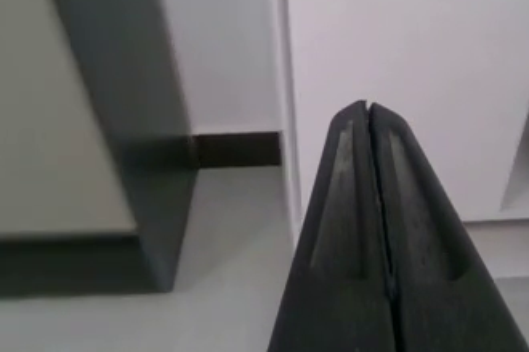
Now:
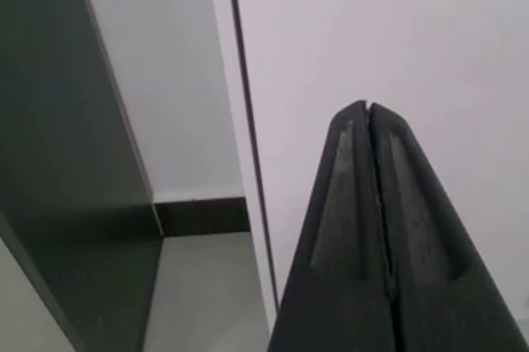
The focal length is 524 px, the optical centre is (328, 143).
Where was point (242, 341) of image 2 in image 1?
[266, 249]
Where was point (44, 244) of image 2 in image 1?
[116, 129]
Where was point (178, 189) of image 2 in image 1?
[216, 123]
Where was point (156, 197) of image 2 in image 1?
[194, 130]
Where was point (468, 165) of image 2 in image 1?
[450, 65]
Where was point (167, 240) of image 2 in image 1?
[202, 171]
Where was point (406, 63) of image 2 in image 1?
out of view
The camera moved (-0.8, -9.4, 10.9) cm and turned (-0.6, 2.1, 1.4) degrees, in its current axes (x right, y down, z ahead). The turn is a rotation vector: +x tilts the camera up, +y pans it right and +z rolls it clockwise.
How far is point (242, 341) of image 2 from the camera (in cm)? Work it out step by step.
Same point in image 1: (266, 249)
Lens distortion: small
Corrected for the turn = (266, 249) rotated by (0.6, -2.1, -1.4) degrees = (249, 246)
Parallax in y = 246 − 341 = -95 px
Pixels from centre = 246 − 143 = 103 px
Depth = (focal length × move down − pixels from centre × move ahead) ÷ parallax = (524 × (-9.4) − 103 × 10.9) ÷ (-95) = (-4925.6 − 1122.7) ÷ (-95) = -6048.3 ÷ (-95) = 63.7 cm
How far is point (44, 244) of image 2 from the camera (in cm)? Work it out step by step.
Same point in image 1: (116, 129)
Lens distortion: small
Corrected for the turn = (116, 129) rotated by (0.6, -2.1, -1.4) degrees = (93, 129)
Parallax in y = 129 − 244 = -115 px
Pixels from centre = 129 − 143 = -14 px
Depth = (focal length × move down − pixels from centre × move ahead) ÷ parallax = (524 × (-9.4) − (-14) × 10.9) ÷ (-115) = (-4925.6 − (-152.6)) ÷ (-115) = -4773 ÷ (-115) = 41.5 cm
